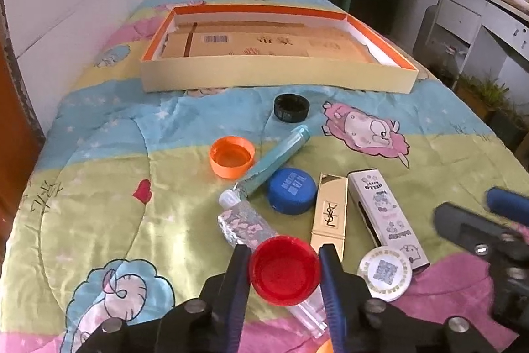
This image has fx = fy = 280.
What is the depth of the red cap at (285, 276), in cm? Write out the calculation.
True size: about 2.8 cm
Edges: (285, 235), (285, 306)
Size in pixels = 306 - 235 = 71 px
Depth = focal length * true size / size in pixels = 280 * 2.8 / 71 = 11.0 cm
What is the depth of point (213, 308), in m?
0.075
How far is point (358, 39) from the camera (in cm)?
40.3
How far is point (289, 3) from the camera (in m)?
0.562
